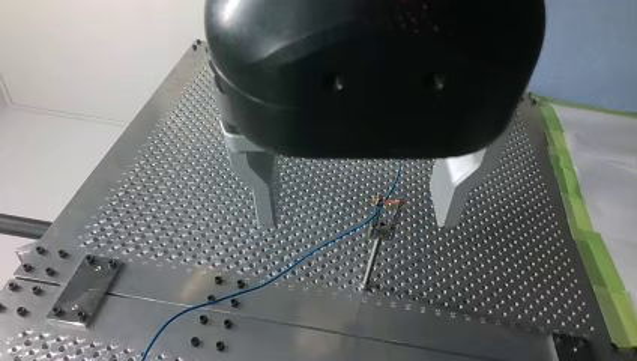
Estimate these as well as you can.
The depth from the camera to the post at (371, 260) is 59.4 centimeters.
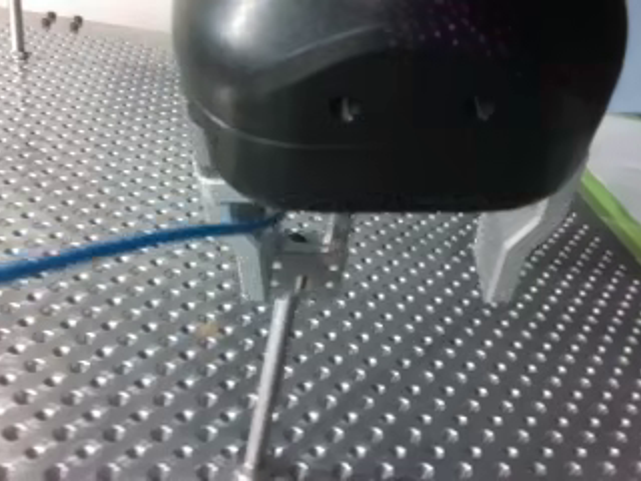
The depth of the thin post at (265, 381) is 23.0 centimeters.
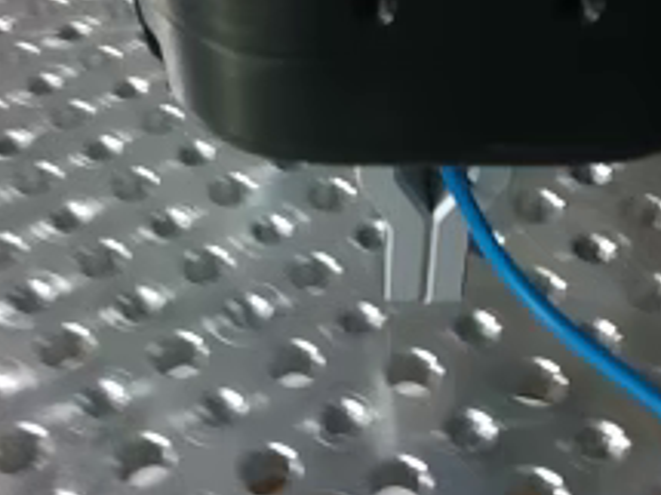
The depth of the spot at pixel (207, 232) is 17.9 centimeters.
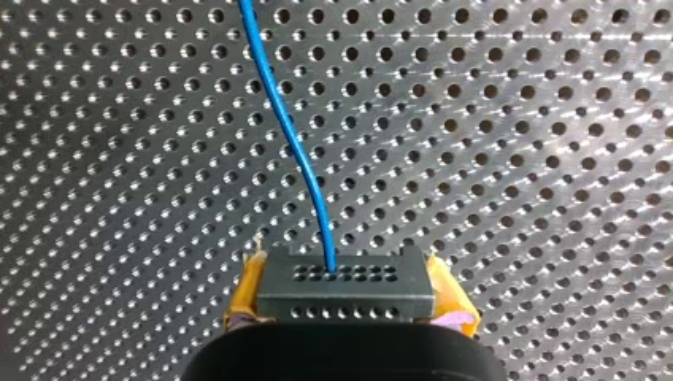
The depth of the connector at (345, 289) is 11.7 centimeters.
